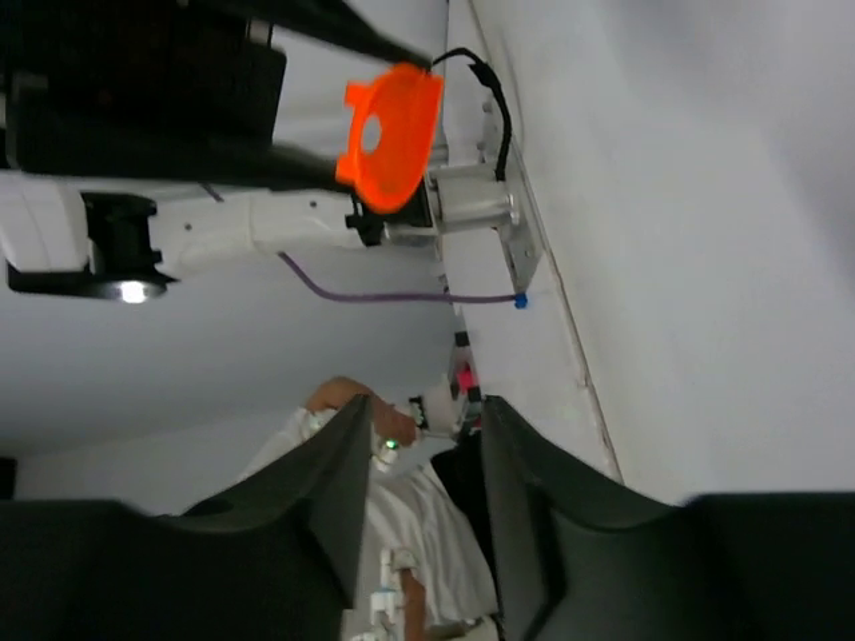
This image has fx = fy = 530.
### Distance of the orange container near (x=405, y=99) from the gripper fingertips? Use centimeters.
Approximately 9.9 cm

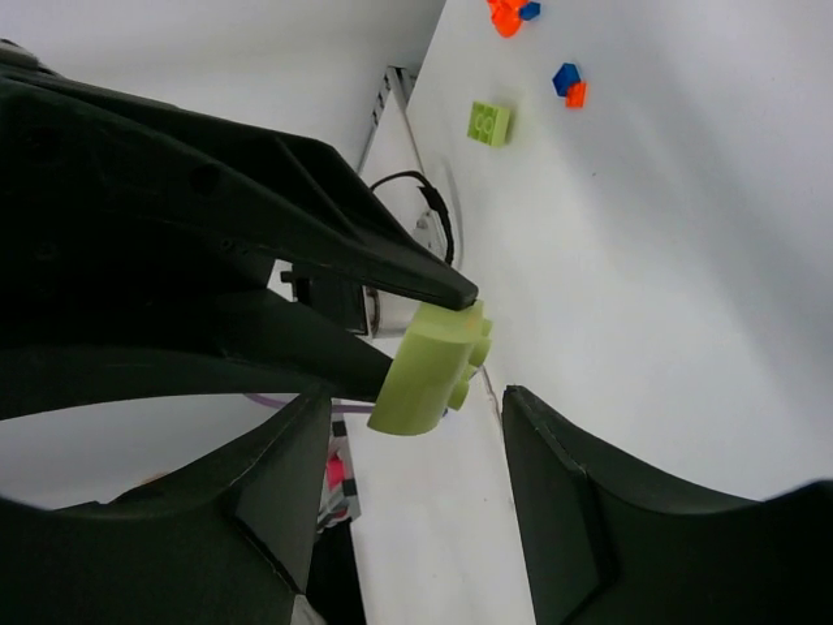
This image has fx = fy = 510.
### Distance of the lime green lego near (x=447, y=344) from the gripper fingertips? Use centimeters.
Approximately 2.4 cm

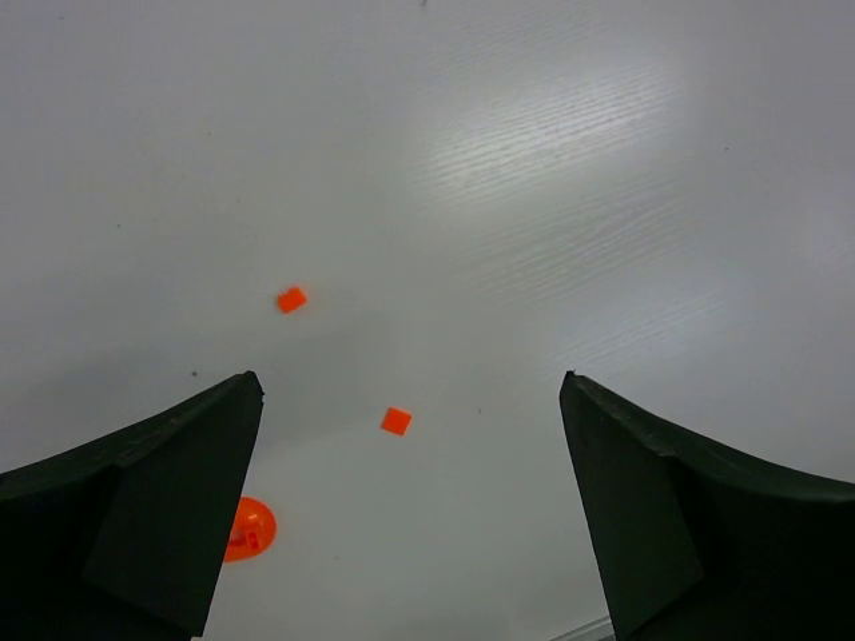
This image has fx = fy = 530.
### Distance of the stray orange brick near (x=396, y=421) from the gripper fingertips? Use centimeters.
Approximately 21.3 cm

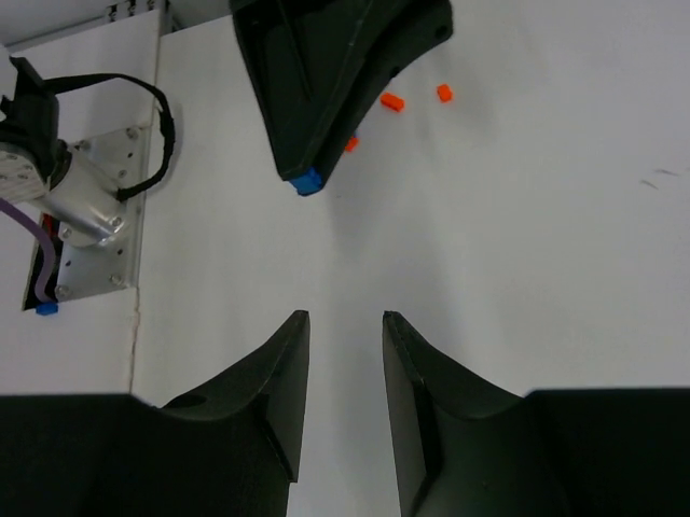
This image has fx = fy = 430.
### Distance of the orange brick near (x=391, y=101) from the gripper fingertips? Use centimeters.
Approximately 33.1 cm

